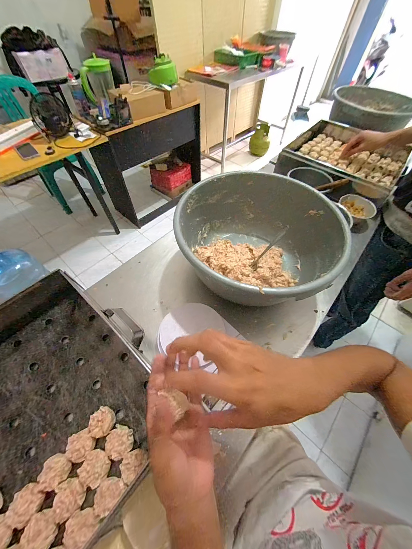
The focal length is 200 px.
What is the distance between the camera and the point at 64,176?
2.257 metres

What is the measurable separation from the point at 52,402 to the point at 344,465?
51.87 inches

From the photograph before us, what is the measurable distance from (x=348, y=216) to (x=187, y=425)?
73.7cm

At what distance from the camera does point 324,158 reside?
90.1 cm

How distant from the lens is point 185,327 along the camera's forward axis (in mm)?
418

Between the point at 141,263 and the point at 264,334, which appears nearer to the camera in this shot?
the point at 264,334

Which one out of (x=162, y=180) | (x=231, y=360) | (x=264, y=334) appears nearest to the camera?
(x=231, y=360)

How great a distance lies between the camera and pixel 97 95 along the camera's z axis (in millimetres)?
1187

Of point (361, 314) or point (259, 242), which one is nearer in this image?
point (259, 242)

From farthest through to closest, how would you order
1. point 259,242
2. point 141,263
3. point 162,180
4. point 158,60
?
point 162,180, point 158,60, point 259,242, point 141,263

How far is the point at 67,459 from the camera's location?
315 mm

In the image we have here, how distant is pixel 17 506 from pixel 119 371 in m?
0.202

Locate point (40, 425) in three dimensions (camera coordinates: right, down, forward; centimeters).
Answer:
(-29.8, 27.3, 35.4)

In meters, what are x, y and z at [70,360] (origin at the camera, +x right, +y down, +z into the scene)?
(-0.283, 0.180, 0.409)

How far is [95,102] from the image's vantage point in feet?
3.899

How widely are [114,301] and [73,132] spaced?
1.314 meters

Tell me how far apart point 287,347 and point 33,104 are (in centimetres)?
168.9

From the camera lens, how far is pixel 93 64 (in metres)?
1.132

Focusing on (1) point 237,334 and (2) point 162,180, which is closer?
(1) point 237,334

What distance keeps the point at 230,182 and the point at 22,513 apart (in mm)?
735

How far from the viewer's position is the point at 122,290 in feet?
1.699

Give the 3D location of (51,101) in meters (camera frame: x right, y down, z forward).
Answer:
(-0.873, -0.979, 1.111)

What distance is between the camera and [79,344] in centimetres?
42.8
